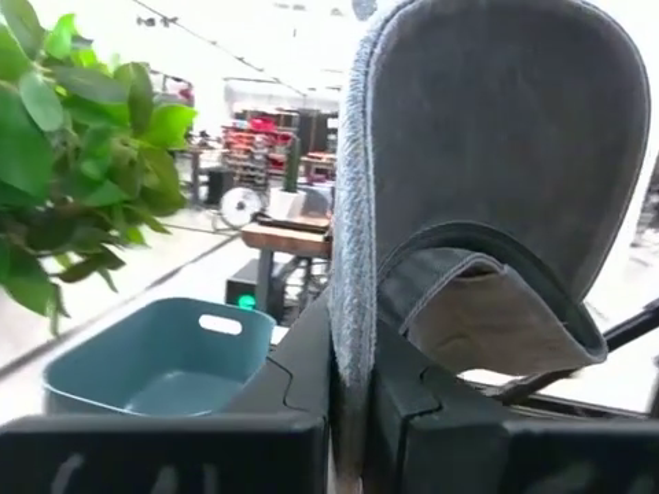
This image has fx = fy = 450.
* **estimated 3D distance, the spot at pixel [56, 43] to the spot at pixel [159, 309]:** 480 millimeters
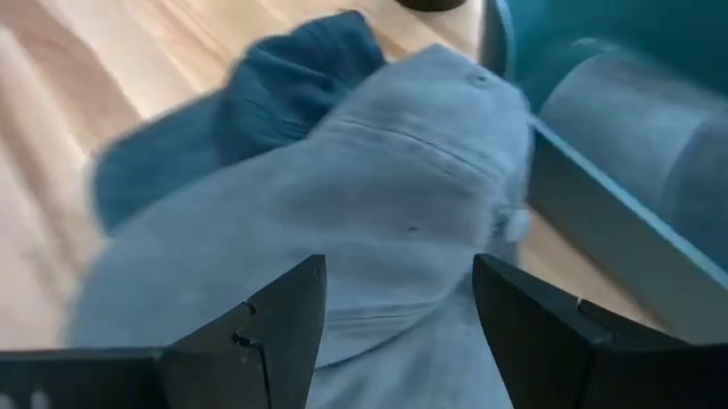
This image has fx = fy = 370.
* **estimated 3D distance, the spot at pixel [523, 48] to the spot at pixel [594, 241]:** 136 millimeters
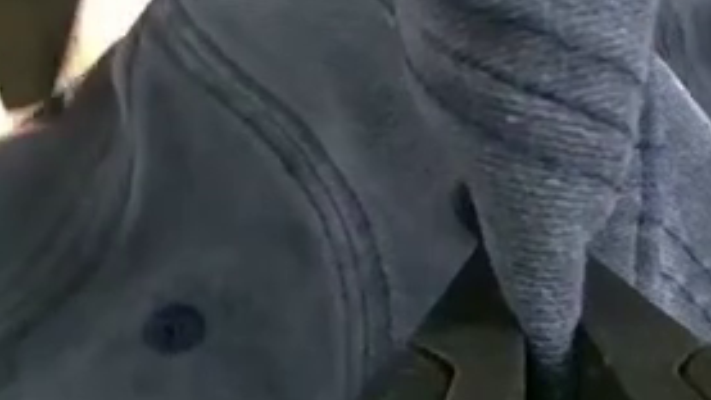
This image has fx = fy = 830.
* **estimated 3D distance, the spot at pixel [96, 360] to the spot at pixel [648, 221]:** 89 millimeters
